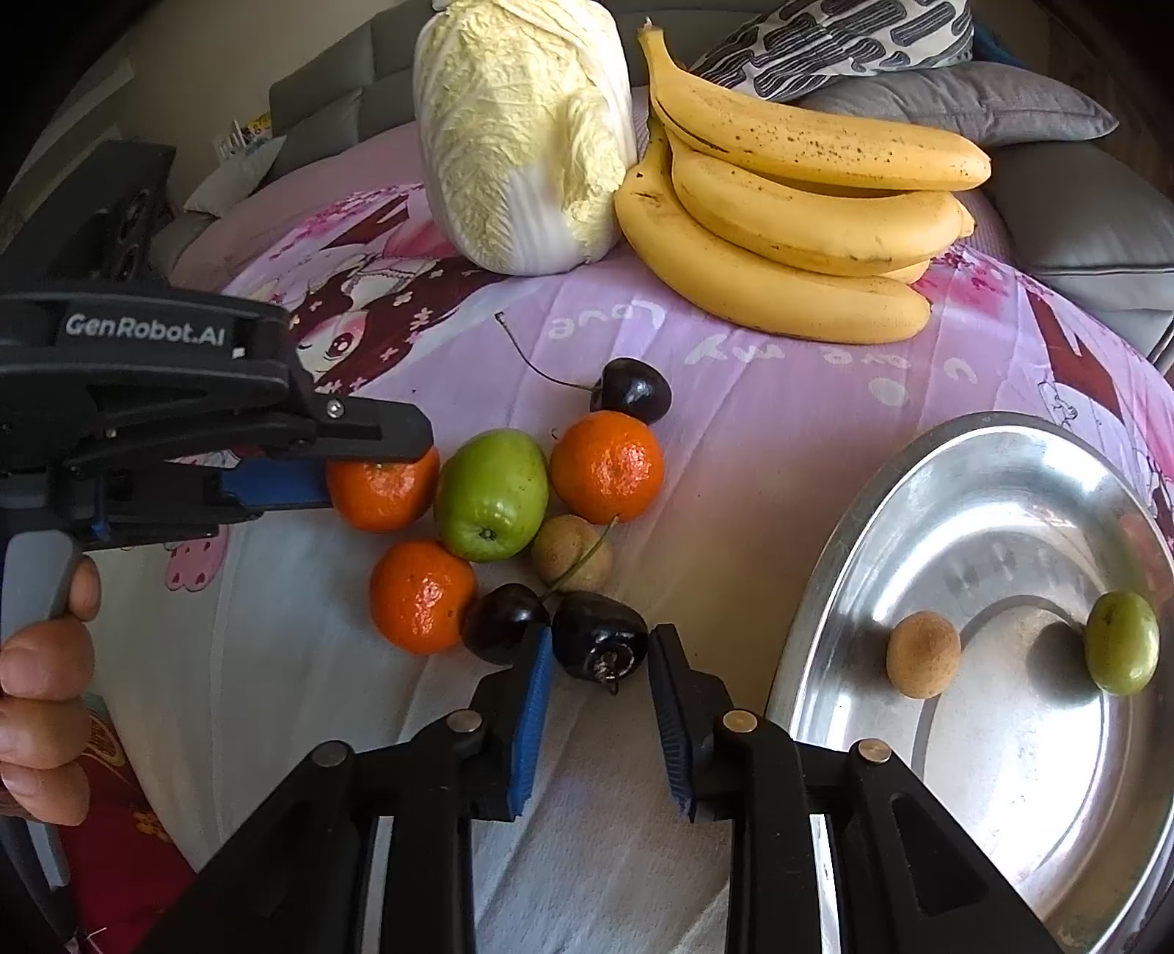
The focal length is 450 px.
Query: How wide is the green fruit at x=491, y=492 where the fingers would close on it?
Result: 3.6 cm wide.
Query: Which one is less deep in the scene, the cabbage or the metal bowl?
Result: That's the metal bowl.
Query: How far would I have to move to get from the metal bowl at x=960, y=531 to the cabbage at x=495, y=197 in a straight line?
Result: approx 24.2 cm
